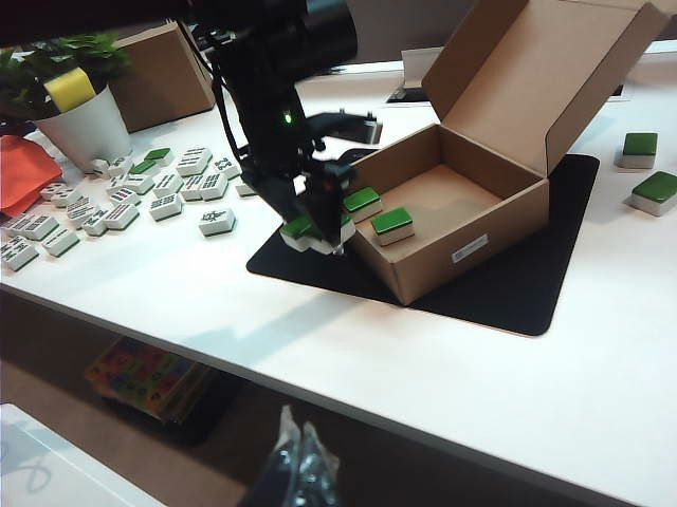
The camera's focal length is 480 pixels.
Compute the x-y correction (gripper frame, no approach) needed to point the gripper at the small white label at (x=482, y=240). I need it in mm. The in-plane displacement from the gripper axis to the small white label at (x=482, y=240) amounts to 140mm right and 160mm down.
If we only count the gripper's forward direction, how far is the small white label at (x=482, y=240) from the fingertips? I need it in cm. The axial distance from the jaws to the small white label at (x=482, y=240) is 35.7cm.
